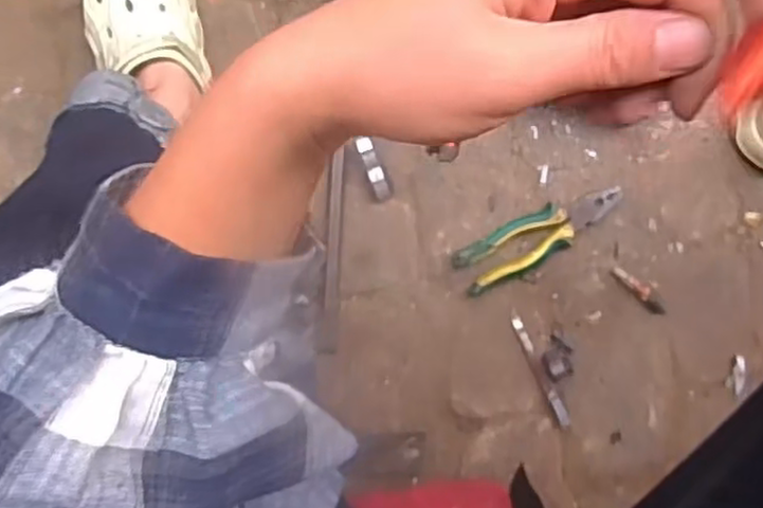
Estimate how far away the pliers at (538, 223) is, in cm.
80.5
